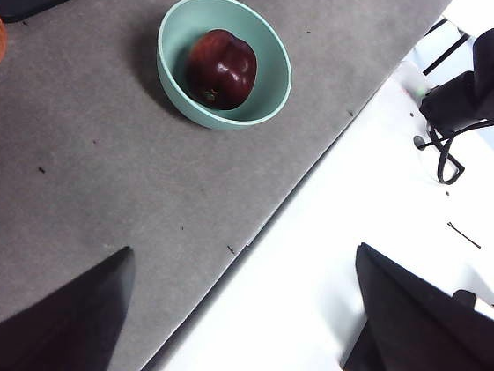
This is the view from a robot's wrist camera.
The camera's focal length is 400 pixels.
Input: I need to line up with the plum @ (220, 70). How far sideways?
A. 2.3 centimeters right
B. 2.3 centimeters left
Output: B
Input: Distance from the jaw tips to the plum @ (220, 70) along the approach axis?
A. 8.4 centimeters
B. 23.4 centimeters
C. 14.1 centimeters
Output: B
